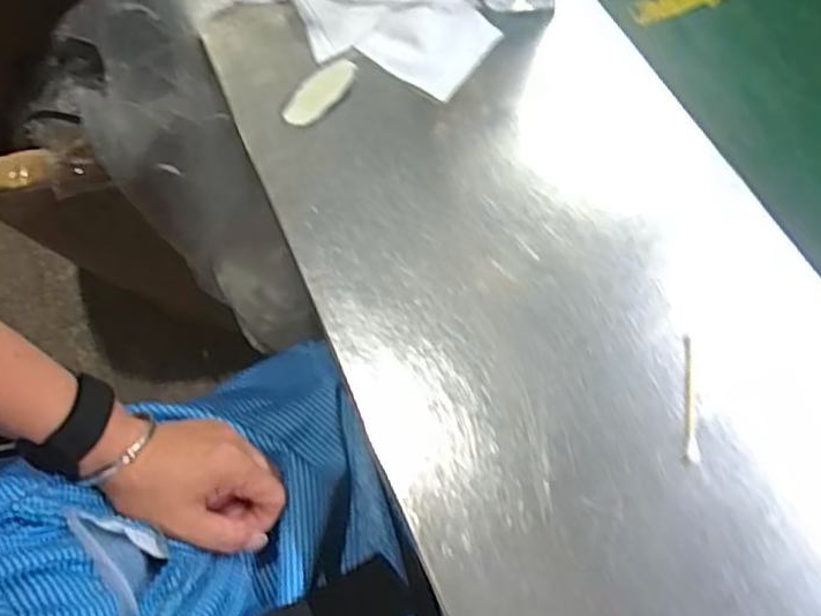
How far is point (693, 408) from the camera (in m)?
0.386
